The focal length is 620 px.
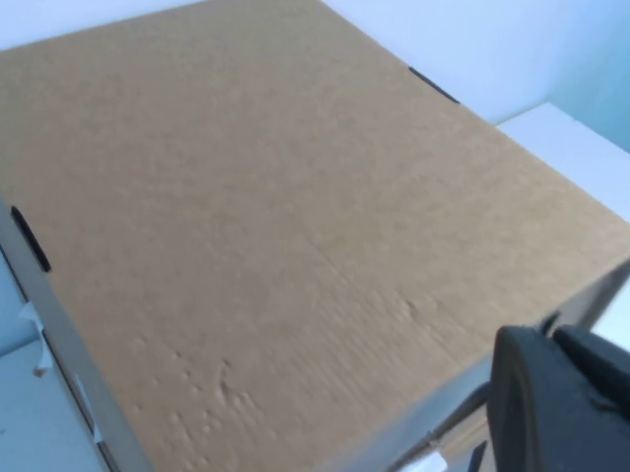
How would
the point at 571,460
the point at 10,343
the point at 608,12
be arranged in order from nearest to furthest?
the point at 571,460
the point at 10,343
the point at 608,12

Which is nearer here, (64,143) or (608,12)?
(64,143)

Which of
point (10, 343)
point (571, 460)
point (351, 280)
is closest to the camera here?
point (571, 460)

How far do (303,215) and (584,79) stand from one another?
2.301ft

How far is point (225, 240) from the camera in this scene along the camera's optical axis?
31.2 centimetres

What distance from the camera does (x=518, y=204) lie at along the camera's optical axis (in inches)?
13.70

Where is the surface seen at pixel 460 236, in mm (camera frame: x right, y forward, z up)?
(77, 328, 0)

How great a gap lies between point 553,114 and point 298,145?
1.885 ft

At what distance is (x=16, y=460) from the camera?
0.515 metres

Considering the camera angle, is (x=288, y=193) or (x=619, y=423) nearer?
(x=619, y=423)

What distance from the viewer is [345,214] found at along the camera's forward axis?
0.332 meters

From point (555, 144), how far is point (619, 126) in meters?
0.338

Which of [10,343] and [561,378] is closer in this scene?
[561,378]

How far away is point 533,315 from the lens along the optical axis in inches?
11.67

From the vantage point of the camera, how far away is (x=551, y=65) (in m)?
0.801

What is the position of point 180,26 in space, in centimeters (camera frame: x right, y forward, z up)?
(-9.4, 43.5, 14.7)

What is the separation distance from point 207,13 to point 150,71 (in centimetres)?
7.7

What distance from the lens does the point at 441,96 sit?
41.0 cm

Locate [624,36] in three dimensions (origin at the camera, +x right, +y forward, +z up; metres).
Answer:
(0.425, 0.868, 0.275)

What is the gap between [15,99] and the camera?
36.6 centimetres

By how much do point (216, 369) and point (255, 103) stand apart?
0.189m

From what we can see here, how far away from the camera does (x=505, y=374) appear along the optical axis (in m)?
0.108

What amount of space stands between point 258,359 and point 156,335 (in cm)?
4.6
